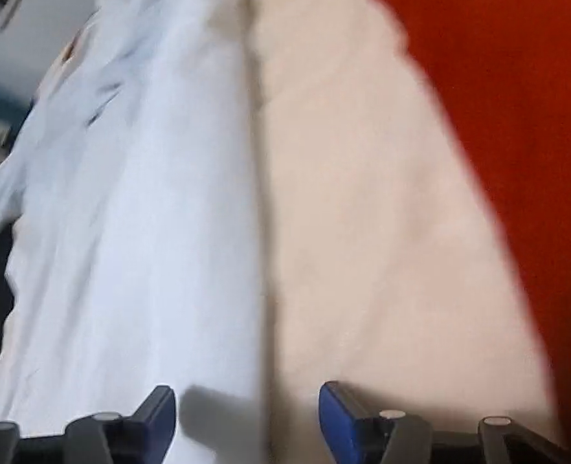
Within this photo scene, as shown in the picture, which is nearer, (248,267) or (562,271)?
(562,271)

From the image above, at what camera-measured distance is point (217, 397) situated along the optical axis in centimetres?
17.7

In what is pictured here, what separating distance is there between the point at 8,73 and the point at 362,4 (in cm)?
199.2

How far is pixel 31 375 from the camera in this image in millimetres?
354

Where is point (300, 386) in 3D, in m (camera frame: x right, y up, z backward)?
(0.006, -0.056, -0.170)

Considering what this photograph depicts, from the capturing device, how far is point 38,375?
34.4cm

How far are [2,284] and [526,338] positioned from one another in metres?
0.560

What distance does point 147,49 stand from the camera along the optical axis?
38.8 cm

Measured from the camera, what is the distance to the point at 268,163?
23.5cm

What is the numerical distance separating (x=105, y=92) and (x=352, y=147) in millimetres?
332

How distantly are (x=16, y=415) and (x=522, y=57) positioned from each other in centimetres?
43.2

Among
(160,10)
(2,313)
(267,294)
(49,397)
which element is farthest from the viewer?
(2,313)

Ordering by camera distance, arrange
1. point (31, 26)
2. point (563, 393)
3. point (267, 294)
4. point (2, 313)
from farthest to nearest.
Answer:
1. point (31, 26)
2. point (2, 313)
3. point (267, 294)
4. point (563, 393)

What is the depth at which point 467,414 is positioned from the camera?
0.420ft

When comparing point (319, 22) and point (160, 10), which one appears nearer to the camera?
point (319, 22)

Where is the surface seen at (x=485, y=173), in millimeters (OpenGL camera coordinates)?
(68, 21, -154)

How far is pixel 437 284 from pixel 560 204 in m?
0.048

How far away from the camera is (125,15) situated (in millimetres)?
517

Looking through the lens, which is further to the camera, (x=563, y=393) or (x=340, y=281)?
(x=340, y=281)

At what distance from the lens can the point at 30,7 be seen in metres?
1.555

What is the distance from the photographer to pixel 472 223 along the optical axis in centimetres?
15.1

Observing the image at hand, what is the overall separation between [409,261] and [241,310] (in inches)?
2.76

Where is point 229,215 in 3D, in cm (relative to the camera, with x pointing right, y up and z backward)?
(-2.5, 0.8, -21.5)
